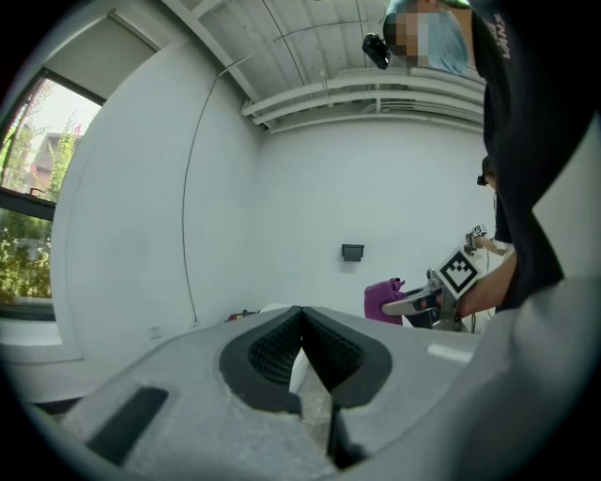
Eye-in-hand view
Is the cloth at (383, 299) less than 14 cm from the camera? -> no
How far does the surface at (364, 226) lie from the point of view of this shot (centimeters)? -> 116.5 cm
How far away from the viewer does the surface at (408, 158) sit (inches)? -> 42.2 in
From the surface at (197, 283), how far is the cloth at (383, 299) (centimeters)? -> 123.5 cm
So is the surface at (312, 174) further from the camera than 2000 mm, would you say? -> no
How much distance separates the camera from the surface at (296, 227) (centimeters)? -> 138.0 cm
